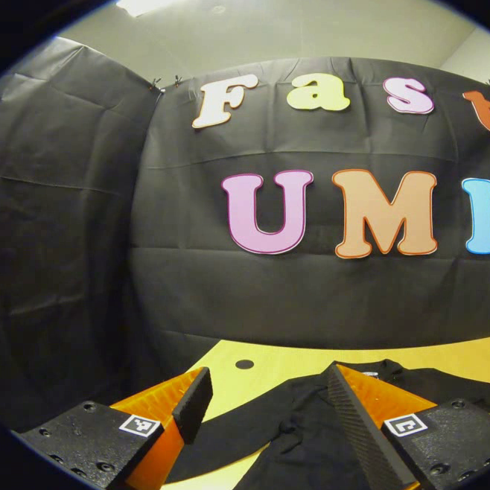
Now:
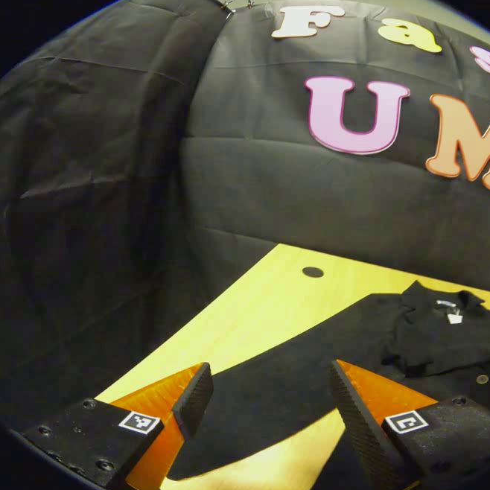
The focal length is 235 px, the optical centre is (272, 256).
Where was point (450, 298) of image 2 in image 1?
[373, 368]
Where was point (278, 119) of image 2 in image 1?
[204, 225]
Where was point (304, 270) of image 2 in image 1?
[237, 363]
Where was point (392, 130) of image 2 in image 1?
[299, 225]
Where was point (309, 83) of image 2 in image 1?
[225, 184]
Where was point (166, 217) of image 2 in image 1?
[125, 320]
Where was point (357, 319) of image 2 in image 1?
[268, 407]
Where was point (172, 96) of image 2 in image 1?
[112, 211]
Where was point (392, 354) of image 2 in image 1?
[287, 427]
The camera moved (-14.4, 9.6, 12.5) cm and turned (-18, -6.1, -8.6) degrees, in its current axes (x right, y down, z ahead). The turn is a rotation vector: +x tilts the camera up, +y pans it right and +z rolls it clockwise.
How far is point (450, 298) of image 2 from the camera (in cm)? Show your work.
In image 1: (373, 368)
Lens distortion: too large to triangulate
Depth ≈ 45.5 cm
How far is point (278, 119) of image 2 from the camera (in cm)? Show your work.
In image 1: (204, 225)
Lens distortion: too large to triangulate
Depth ≈ 61.8 cm
